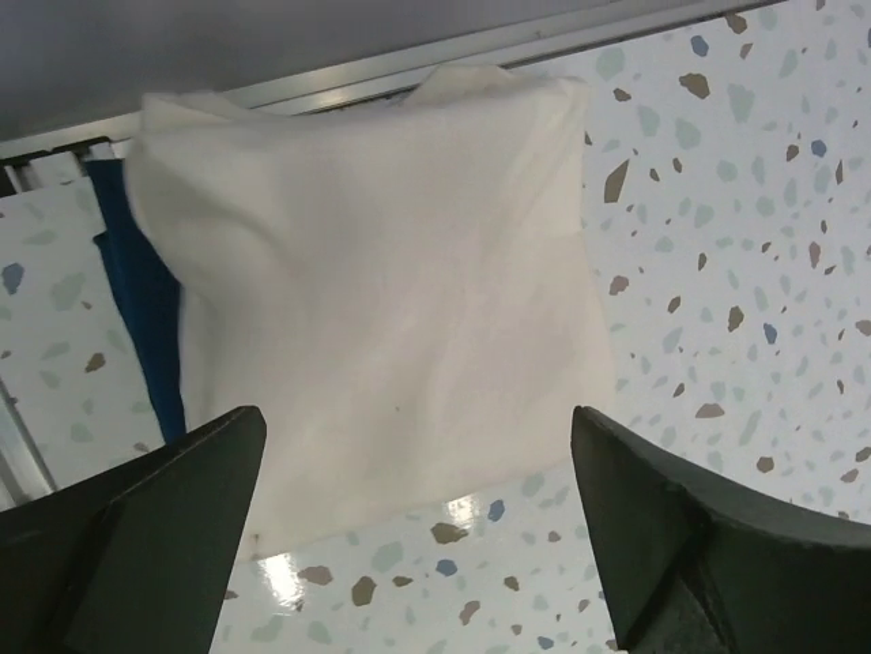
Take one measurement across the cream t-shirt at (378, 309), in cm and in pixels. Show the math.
True size ≈ 25.2 cm
Endpoints: (181, 329), (595, 288)
Size in pixels = √((595 − 181)² + (329 − 288)²) = 416 px
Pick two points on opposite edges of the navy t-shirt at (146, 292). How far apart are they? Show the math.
True size ≈ 11.6 cm
Endpoints: (100, 162), (179, 384)
Size in pixels = √((179 − 100)² + (384 − 162)²) = 236 px
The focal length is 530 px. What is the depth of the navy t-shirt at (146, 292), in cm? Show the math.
Distance from the camera = focal length × true size ÷ size in pixels = 530 × 11.6 ÷ 236 = 26.1 cm
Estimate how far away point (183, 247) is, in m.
0.25
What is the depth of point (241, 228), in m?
0.25
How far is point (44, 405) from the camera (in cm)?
27.8
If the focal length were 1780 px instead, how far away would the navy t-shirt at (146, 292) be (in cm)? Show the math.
Distance from the camera = focal length × true size ÷ size in pixels = 1780 × 11.6 ÷ 236 = 87.5 cm
